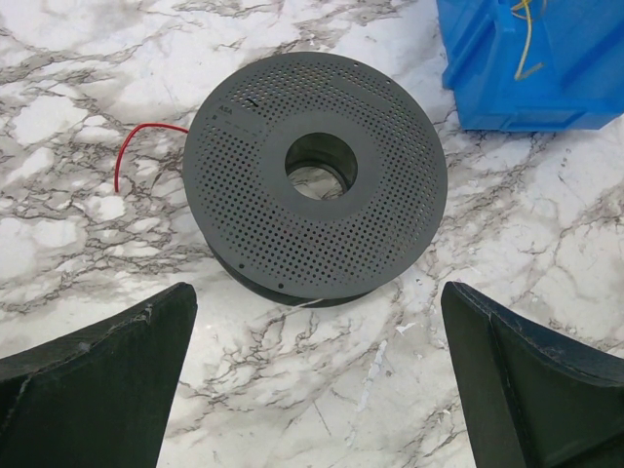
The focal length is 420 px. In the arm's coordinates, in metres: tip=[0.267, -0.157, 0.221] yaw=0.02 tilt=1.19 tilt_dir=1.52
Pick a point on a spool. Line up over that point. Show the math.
Spool: at (314, 185)
Going straight down, the gripper lands at: (288, 339)
Offset right in the image: about 0.019 m
Offset up in the image: about 0.135 m
Image right, in the arm's axes = (cos(yaw), sin(yaw)) = (cos(0.02), sin(0.02)) = (1.000, 0.020)
Image up, in the arm's axes = (-sin(yaw), cos(yaw)) = (-0.020, 1.000)
Move = offset right * image right + offset up * image up = 0.019 * (1.000, 0.020) + 0.135 * (-0.020, 1.000) = (0.016, 0.135) m
New position = tip + move = (0.267, -0.157) + (0.016, 0.135) = (0.283, -0.022) m
Length of the move = sqrt(0.016^2 + 0.135^2) = 0.136 m
Already lined up (within 0.02 m)? 0.136 >= 0.02, so no
